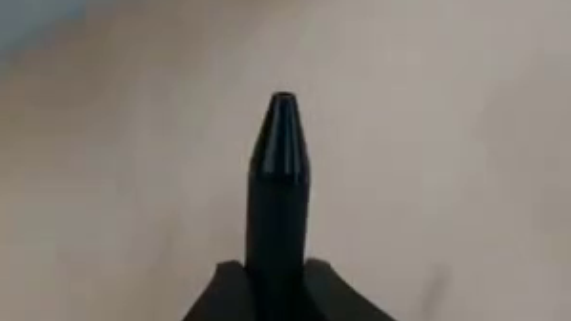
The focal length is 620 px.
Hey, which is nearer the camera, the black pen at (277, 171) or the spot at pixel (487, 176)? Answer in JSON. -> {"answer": "black pen at (277, 171)"}
